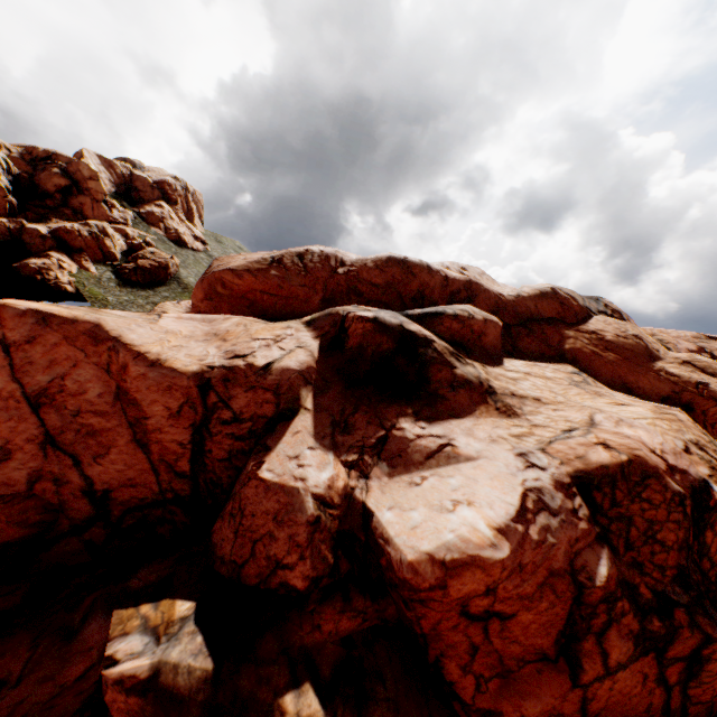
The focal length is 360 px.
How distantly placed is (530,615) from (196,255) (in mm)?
80773

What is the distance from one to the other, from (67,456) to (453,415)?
1733 centimetres

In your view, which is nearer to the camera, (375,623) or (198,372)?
(375,623)

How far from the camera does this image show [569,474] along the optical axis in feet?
43.2

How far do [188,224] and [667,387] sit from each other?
86.8 metres

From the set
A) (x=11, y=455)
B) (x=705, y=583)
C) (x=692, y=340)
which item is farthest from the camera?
(x=692, y=340)

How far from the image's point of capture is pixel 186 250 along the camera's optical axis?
241 ft

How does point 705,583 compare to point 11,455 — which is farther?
point 11,455

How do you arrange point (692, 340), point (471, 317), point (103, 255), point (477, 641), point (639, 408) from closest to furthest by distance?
point (477, 641), point (639, 408), point (471, 317), point (692, 340), point (103, 255)

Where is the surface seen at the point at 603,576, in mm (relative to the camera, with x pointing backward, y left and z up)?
(-10922, -7458, -6638)

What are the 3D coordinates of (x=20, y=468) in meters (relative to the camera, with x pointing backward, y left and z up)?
(-15.14, 14.27, -4.66)

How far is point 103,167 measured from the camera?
6769cm

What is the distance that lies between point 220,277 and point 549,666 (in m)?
25.7

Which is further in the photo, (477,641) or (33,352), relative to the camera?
(33,352)

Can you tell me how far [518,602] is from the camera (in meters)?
10.6

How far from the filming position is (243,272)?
24.8 meters

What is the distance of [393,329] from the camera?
1934cm

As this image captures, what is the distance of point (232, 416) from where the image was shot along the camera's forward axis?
52.9 feet

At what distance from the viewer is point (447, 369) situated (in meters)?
18.3

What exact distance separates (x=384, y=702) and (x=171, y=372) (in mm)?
14126

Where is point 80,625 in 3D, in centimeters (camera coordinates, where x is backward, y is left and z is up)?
(-1191, 925, -888)

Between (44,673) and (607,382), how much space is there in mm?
30002

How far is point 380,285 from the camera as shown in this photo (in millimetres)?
24547
